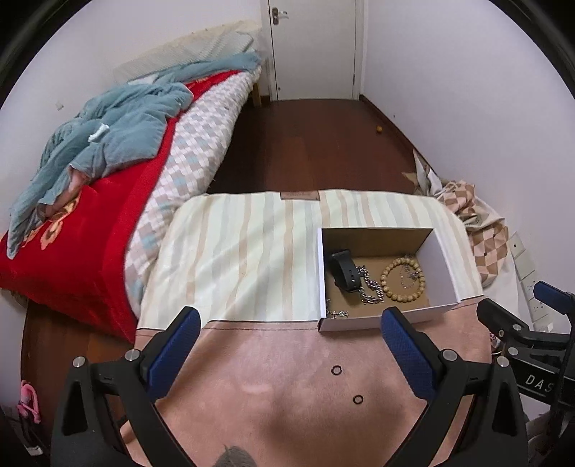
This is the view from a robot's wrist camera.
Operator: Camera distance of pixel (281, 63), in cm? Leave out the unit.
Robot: 157.2
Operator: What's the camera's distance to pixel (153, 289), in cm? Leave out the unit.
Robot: 31.3
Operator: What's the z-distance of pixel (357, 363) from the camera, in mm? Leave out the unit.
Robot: 245
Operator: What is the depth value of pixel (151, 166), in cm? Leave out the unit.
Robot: 45.1
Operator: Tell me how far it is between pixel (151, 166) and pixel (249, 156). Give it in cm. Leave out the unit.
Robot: 91.8
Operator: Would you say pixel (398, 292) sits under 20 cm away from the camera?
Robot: No
